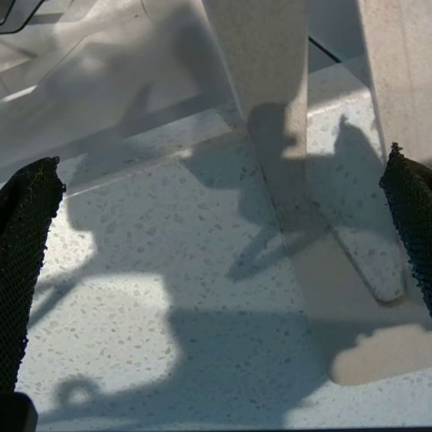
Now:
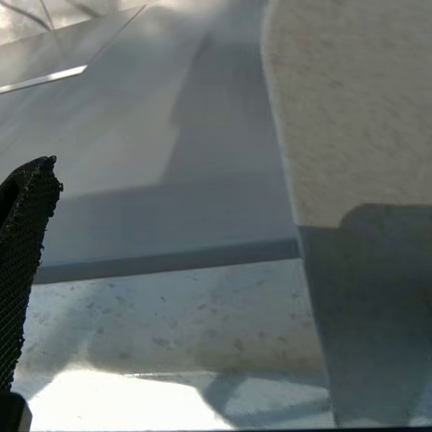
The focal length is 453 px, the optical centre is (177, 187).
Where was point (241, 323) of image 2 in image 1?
[181, 138]
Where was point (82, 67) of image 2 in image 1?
[33, 87]
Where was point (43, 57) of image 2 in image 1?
out of view
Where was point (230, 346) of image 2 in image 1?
[175, 148]
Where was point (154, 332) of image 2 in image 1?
[124, 160]
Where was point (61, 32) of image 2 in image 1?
[4, 74]
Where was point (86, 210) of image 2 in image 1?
[58, 154]
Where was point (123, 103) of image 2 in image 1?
[75, 97]
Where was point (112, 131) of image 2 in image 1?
[69, 113]
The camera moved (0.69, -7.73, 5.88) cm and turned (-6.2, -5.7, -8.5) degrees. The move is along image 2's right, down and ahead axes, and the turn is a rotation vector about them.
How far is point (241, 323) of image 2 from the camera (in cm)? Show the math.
Match in image 1: (181, 138)
Lens distortion: small
Corrected for the turn = (181, 138) rotated by (6.2, 5.7, 8.5) degrees = (238, 92)
Shift in y = 92 - 323 = -231 px
Pixels from centre = 92 - 187 = -95 px
Depth = (focal length · move down - pixels from centre · move ahead) / shift = (453 · (-7.73) - (-95) · 5.88) / (-231) = (-3501.69 - (-558.6)) / (-231) = -2943.09 / (-231) = 12.7 cm
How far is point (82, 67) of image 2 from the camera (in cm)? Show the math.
Match in image 1: (33, 87)
Lens distortion: small
Corrected for the turn = (33, 87) rotated by (6.2, 5.7, 8.5) degrees = (97, 20)
Shift in y = 20 - 67 = -47 px
Pixels from centre = 20 - 187 = -167 px
Depth = (focal length · move down - pixels from centre · move ahead) / shift = (453 · (-7.73) - (-167) · 5.88) / (-47) = (-3501.69 - (-981.96)) / (-47) = -2519.73 / (-47) = 53.6 cm
